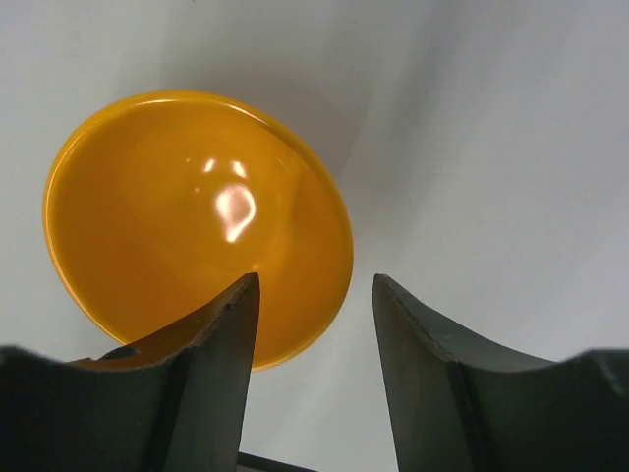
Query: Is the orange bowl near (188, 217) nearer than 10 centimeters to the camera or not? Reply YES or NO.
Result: NO
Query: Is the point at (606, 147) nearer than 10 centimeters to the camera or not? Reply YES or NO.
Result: NO
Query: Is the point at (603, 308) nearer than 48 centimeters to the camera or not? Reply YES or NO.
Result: YES
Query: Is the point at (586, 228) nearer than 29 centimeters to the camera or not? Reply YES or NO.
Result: YES
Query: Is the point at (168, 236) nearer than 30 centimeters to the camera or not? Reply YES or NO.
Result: YES
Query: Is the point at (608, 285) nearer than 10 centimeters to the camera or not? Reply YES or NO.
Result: NO
